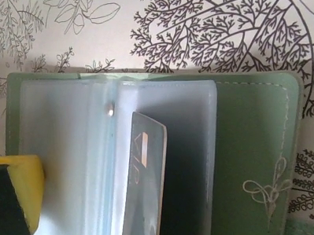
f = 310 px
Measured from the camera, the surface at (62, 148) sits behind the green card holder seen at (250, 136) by 55 millimetres.
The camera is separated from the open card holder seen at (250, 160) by 94 millimetres.
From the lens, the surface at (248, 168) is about 94 millimetres away.
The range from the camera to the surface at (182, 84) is 106 millimetres.
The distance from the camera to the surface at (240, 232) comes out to 95 millimetres.
